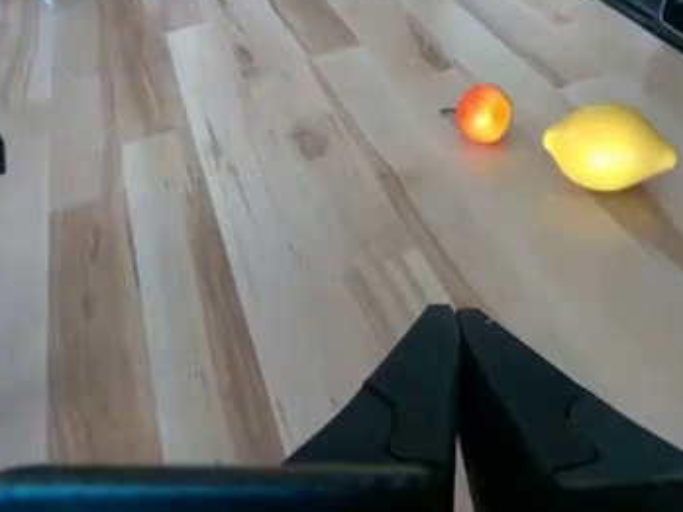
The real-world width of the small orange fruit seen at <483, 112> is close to 30 millimetres.
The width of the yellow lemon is 46 millimetres.
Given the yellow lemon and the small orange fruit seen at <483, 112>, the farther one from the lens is the small orange fruit.
